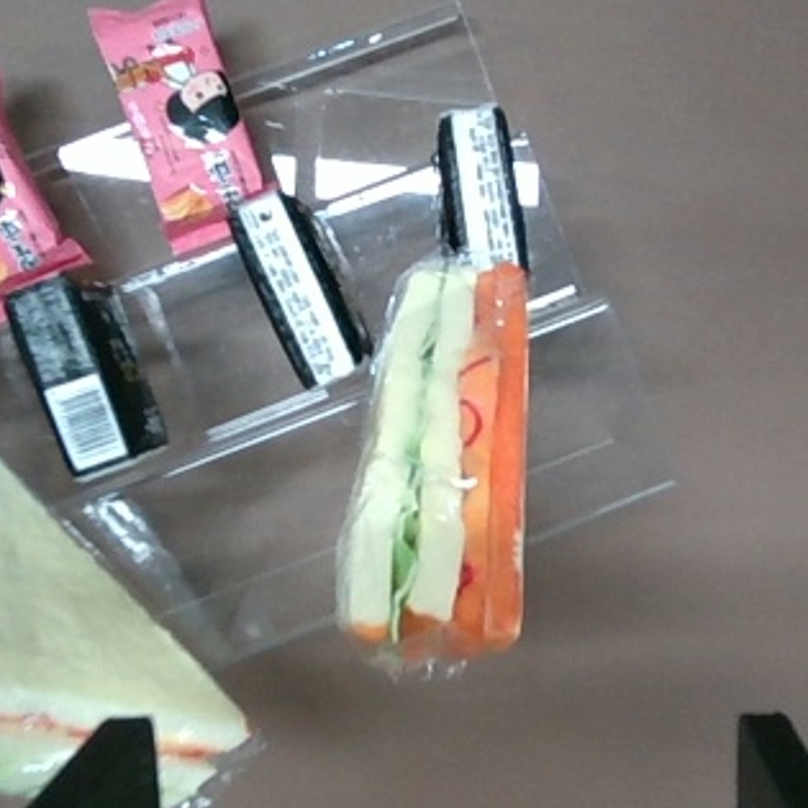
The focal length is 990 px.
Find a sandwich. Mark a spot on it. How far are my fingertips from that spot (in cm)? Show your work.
Where the fingertips would meet: at (457, 726), depth: about 15.5 cm
Sandwich: at (432, 552), depth: about 27.8 cm
Ahead = object depth - fingertip depth = 27.8 - 15.5 = 12.3 cm
Right of the fingertips: about -1.5 cm
Down from the fingertips: about -0.6 cm
Straight-line distance = sqrt(ahead^2 + right^2 + down^2) = sqrt(12.3^2 + (-1.5)^2 + (-0.6)^2) = 12.4 cm
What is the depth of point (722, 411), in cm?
53.1
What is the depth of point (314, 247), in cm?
37.4
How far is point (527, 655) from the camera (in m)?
0.53
